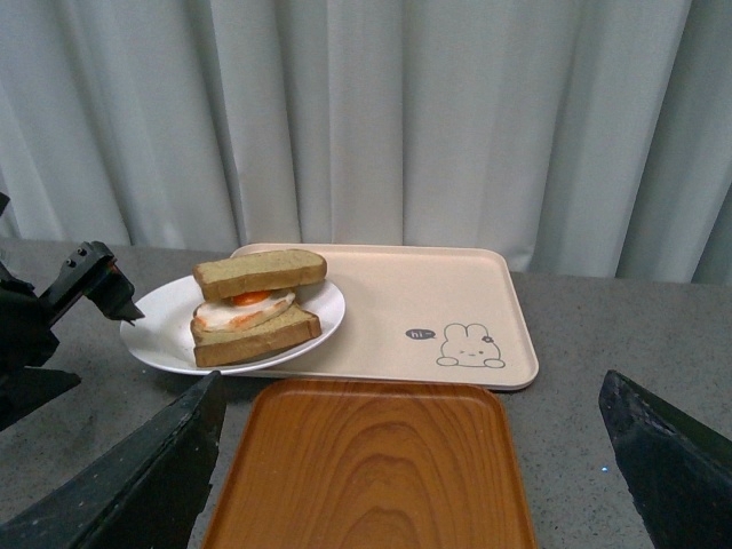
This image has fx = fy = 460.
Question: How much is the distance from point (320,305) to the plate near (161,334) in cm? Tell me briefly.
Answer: Best guess: 17.1 cm.

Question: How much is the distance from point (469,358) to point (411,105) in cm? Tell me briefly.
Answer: Best guess: 30.8 cm.

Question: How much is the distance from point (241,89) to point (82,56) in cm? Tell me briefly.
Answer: Best guess: 23.7 cm.

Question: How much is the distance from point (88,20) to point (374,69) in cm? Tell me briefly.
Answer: Best guess: 36.2 cm.

